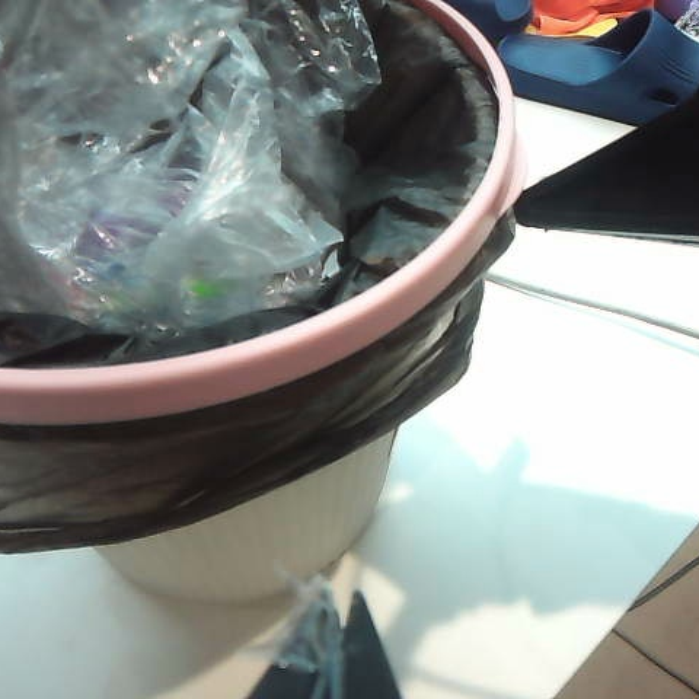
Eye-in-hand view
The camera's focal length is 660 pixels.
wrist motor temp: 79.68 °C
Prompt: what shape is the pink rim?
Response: It's a round ring, partly cut off by the frame.

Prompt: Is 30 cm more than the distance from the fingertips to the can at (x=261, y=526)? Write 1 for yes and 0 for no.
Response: 1

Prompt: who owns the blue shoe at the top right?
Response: can't tell from the photo

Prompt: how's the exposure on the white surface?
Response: overexposed, washed out by bright light

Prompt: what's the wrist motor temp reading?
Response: The wrist motor temp reads 79.68 °C.

